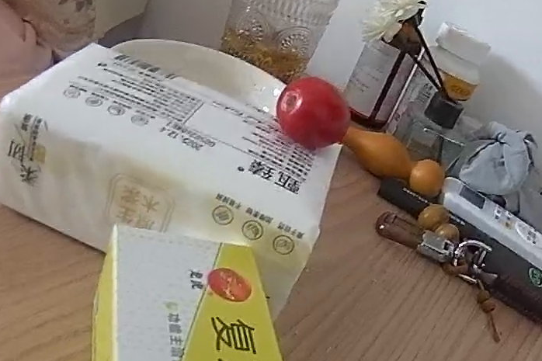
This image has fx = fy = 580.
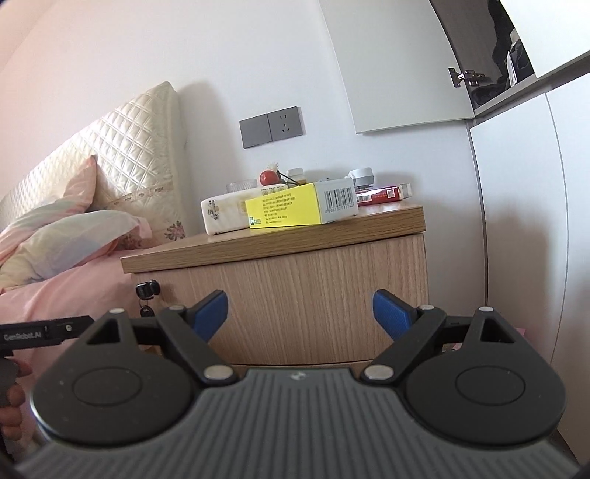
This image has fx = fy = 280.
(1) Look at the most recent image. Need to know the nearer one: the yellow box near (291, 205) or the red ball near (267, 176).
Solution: The yellow box
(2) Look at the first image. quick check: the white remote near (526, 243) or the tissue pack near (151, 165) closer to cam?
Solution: The tissue pack
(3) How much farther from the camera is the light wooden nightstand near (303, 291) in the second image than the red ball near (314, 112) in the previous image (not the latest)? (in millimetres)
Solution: 59 millimeters
